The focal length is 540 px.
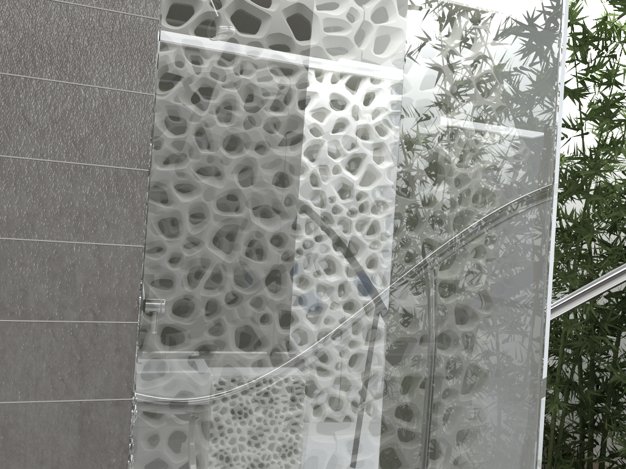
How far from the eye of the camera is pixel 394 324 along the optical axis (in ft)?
3.62

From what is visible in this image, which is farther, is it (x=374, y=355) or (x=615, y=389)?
(x=615, y=389)

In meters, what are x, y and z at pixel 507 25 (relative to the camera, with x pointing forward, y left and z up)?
(1.18, -0.42, 0.46)

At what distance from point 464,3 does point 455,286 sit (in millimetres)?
599

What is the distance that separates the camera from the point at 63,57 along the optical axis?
905mm

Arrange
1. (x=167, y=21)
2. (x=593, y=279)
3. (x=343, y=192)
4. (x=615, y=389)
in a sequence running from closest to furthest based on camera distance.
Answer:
1. (x=167, y=21)
2. (x=343, y=192)
3. (x=593, y=279)
4. (x=615, y=389)

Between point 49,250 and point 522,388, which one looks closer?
point 49,250

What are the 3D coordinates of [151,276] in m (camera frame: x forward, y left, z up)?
(0.95, 0.28, -0.07)

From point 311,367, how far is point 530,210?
1.97 feet

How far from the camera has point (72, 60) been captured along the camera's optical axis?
91cm

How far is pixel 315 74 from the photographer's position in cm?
105

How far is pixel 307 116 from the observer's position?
104 cm

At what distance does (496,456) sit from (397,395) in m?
0.29

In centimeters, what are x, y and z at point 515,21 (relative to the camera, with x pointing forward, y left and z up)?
(119, -44, 47)

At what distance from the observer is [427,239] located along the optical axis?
1.12 m

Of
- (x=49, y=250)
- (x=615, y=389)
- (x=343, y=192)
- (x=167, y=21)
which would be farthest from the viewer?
(x=615, y=389)

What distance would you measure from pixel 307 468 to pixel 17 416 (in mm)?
522

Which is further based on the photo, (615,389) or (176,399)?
(615,389)

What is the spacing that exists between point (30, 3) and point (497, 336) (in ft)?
3.58

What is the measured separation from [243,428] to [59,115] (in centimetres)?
64

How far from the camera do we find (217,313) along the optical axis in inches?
39.0

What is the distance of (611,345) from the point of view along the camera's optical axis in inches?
131

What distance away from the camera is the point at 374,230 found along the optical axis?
1.09 m
